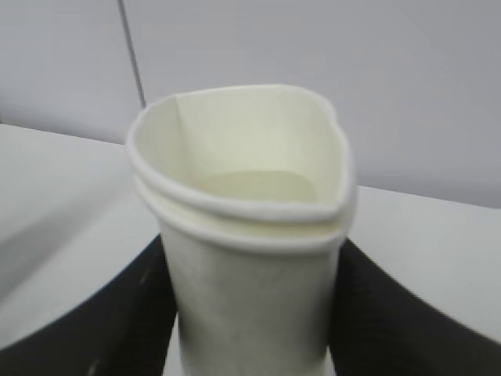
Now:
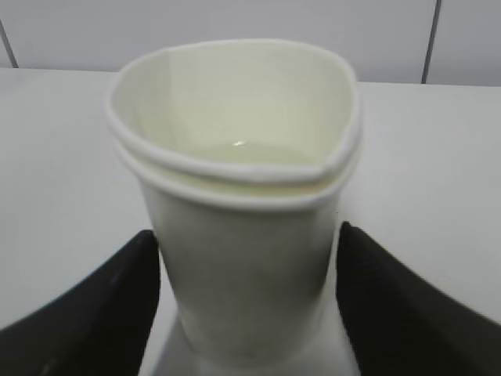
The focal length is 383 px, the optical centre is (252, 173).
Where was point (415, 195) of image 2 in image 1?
out of view
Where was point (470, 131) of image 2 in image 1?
out of view
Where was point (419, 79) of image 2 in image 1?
out of view
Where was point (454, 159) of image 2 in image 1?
out of view
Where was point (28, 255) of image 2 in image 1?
out of view
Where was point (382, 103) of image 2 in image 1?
out of view
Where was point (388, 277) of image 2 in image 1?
on the gripper
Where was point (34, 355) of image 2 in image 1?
on the gripper
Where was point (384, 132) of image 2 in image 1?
out of view
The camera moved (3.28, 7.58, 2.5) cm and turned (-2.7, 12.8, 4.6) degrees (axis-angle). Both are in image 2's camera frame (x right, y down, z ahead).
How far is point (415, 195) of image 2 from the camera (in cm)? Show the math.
In image 1: out of view, so can't triangulate
Depth ≈ 19.5 cm
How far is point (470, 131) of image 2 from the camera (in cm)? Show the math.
In image 1: out of view, so can't triangulate
Depth ≈ 24.1 cm
